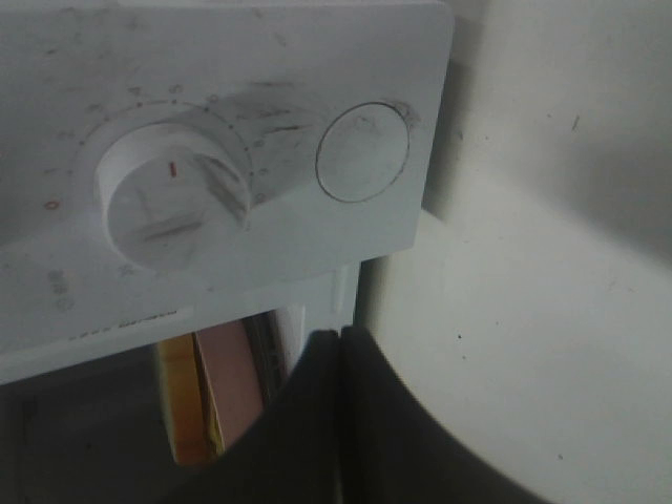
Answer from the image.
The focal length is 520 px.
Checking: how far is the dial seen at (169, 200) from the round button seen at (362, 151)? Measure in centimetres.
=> approx. 6.7 centimetres
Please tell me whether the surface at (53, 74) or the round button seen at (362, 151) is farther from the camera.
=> the round button seen at (362, 151)
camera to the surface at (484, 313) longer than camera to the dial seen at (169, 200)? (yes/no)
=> yes
